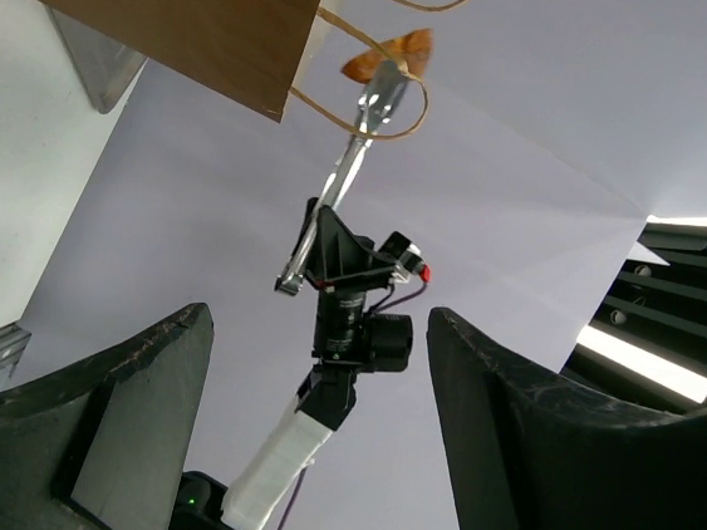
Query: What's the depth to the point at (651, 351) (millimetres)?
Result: Looks like 2277 mm.
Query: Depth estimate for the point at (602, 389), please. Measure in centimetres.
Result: Roughly 253.2 cm.
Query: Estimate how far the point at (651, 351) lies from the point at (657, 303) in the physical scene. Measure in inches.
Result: Straight line: 12.9 in.
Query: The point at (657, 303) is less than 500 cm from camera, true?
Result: yes
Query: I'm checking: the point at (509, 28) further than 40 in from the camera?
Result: no
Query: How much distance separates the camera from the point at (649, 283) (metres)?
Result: 2.530 m.
